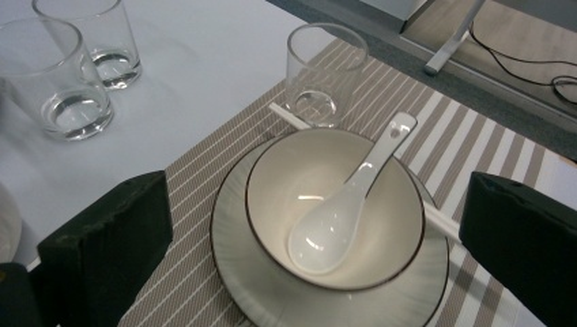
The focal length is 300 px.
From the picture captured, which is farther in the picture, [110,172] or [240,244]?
[110,172]

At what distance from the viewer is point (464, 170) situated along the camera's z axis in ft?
0.995

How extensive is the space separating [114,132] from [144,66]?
0.342 ft

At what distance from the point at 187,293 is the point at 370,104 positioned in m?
0.271

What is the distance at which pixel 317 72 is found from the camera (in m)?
0.248

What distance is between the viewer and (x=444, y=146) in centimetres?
31.9

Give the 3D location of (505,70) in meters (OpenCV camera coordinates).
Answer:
(1.144, -0.488, 1.542)

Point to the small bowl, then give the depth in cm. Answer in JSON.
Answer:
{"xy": [272, 177], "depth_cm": 21.4}

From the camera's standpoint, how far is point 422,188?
24.9cm

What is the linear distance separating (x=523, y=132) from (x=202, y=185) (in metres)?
1.527

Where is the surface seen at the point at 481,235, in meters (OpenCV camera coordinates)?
(0.052, 0.020, 0.080)

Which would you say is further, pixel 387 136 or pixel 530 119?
pixel 530 119

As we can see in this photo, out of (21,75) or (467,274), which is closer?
(21,75)

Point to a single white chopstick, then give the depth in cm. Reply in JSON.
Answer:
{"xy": [289, 116], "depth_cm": 27.3}

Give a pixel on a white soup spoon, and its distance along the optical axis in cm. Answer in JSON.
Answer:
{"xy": [344, 207], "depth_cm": 21.3}

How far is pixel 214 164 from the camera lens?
28.0cm

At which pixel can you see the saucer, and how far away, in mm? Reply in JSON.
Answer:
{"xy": [234, 271], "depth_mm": 206}

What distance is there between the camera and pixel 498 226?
0.074 m

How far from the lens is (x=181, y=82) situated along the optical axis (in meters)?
0.339

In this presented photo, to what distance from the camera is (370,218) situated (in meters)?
0.220

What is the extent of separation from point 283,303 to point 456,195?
0.195 meters
